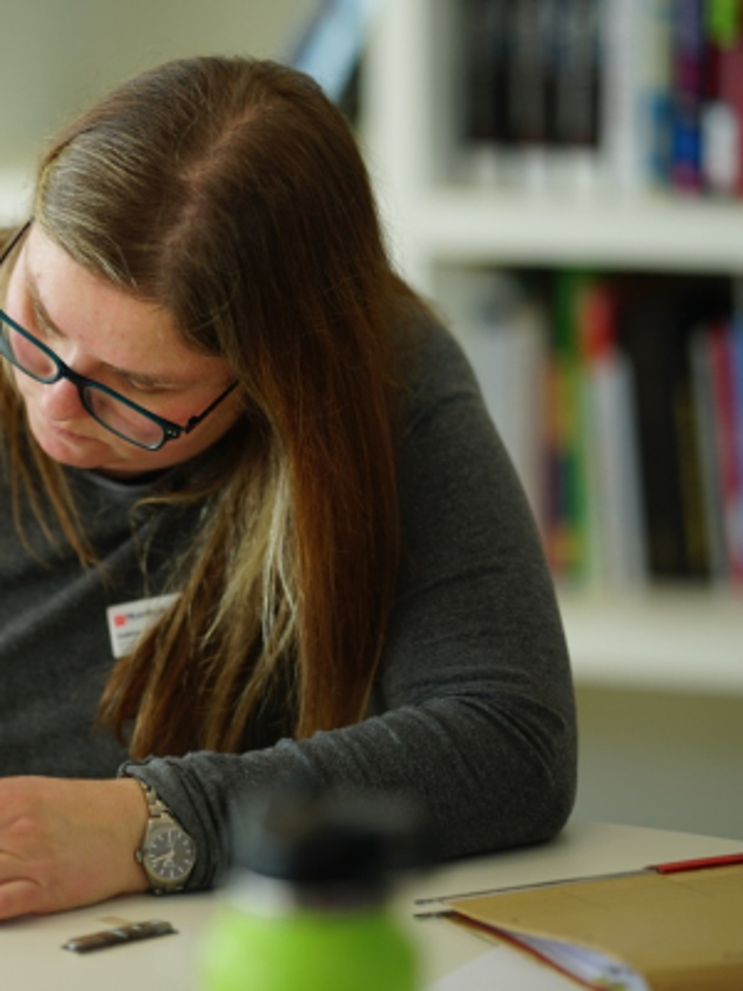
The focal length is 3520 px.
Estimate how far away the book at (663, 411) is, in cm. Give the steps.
Edges: (654, 279), (669, 579)
Real size ≈ 23.1 cm
Size in pixels = √((669 - 654)² + (579 - 279)²) = 300 px
Distance = focal length · real size / size in pixels = 3520 · 23.1 / 300 = 271.0 cm
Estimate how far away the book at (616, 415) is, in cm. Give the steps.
Edges: (599, 281), (618, 591)
Real size ≈ 24.1 cm
Size in pixels = √((618 - 599)² + (591 - 281)²) = 311 px
Distance = focal length · real size / size in pixels = 3520 · 24.1 / 311 = 272.8 cm
